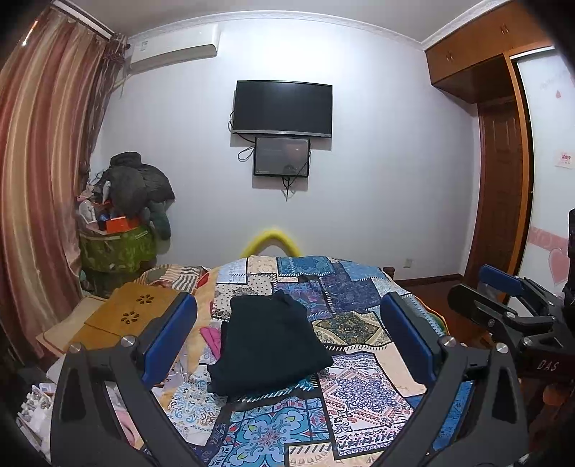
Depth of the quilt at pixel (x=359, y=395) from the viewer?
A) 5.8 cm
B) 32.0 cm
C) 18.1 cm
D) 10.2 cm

B) 32.0 cm

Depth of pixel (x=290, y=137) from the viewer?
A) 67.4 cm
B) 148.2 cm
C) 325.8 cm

B) 148.2 cm

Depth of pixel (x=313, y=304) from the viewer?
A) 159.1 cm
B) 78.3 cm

B) 78.3 cm

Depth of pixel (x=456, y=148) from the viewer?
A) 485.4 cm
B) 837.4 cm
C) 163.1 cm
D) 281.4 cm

C) 163.1 cm

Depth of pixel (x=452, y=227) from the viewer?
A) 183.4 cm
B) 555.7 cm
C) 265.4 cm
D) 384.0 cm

A) 183.4 cm

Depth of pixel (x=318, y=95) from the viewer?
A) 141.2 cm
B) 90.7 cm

A) 141.2 cm

